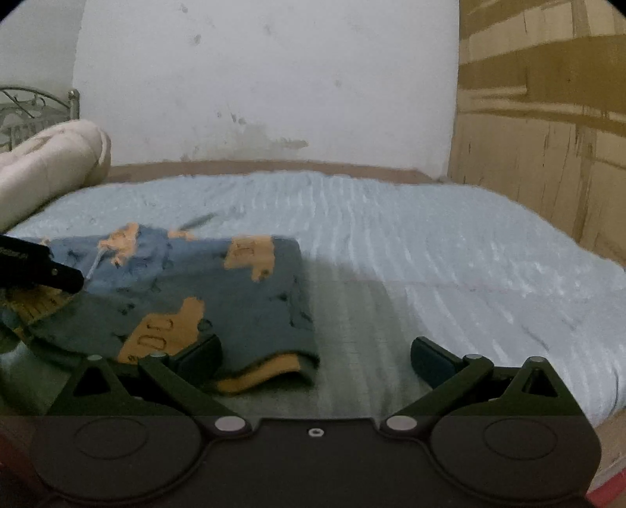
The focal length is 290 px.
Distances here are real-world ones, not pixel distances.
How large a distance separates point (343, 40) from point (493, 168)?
0.956 metres

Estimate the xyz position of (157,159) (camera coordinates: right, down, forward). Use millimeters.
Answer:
(-925, -641, 1435)

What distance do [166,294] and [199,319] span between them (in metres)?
0.044

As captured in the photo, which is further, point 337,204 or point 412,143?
point 412,143

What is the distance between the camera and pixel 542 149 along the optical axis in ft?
2.098

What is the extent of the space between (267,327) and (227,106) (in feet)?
4.983

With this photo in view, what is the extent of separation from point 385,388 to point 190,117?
165.3 centimetres

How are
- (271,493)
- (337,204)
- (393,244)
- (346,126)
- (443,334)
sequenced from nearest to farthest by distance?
(271,493) → (443,334) → (393,244) → (337,204) → (346,126)

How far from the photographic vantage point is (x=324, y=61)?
3.900 ft

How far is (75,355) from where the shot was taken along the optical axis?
112 mm

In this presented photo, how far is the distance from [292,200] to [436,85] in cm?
130.3

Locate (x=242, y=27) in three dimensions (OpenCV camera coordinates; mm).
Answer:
(-387, -1256, 1095)

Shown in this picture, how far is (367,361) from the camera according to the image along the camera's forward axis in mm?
149

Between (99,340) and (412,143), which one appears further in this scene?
(412,143)

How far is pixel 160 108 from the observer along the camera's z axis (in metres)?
1.292

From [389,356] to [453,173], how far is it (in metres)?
1.450

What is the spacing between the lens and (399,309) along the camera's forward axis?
198 mm

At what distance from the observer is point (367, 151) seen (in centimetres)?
140.0

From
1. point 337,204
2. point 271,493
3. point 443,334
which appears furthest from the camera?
point 337,204

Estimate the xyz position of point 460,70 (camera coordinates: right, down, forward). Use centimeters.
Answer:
(74.1, -102.7, 111.1)

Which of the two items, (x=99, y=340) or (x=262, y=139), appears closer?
(x=99, y=340)

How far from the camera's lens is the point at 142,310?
0.537 ft

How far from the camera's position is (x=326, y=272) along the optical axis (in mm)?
245
